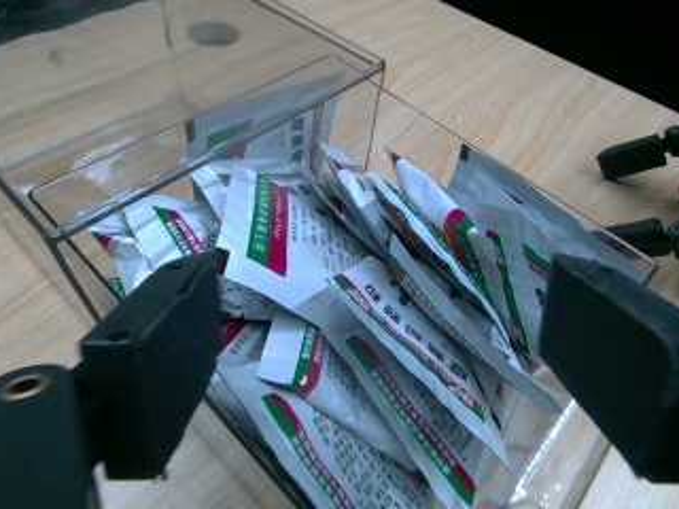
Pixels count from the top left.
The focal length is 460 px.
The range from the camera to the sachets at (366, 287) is 147 mm.
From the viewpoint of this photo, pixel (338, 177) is 189 mm away.
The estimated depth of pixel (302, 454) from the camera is 113 mm.
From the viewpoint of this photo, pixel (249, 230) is 149 mm away.
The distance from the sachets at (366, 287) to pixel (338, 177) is 61 mm.
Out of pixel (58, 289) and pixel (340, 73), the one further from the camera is pixel (58, 289).
